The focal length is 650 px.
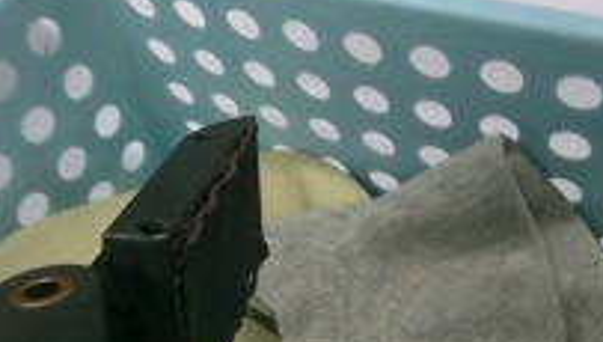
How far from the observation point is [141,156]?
19.6 centimetres

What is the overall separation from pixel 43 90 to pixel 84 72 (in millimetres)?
12

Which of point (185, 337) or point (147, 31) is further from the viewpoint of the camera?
point (147, 31)

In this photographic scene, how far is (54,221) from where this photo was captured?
0.164 metres

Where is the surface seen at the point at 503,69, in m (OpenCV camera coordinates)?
(0.039, -0.019, 0.120)

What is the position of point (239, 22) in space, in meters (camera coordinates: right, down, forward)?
(-0.014, -0.034, 0.147)

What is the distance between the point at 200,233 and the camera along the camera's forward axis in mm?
77

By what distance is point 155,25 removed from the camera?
16.4cm

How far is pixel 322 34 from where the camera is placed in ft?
0.451

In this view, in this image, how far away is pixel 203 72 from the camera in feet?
0.559

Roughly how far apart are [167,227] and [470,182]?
79mm

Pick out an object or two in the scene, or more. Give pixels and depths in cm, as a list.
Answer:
- grey sock (444, 307): 13.6 cm

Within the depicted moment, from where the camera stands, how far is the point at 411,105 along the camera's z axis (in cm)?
14.1

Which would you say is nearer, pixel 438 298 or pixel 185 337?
pixel 185 337

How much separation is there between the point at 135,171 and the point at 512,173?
0.112m

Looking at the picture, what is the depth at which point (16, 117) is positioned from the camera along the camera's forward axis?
16.0 centimetres

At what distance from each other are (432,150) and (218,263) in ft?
0.258

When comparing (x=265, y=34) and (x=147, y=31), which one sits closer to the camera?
(x=265, y=34)
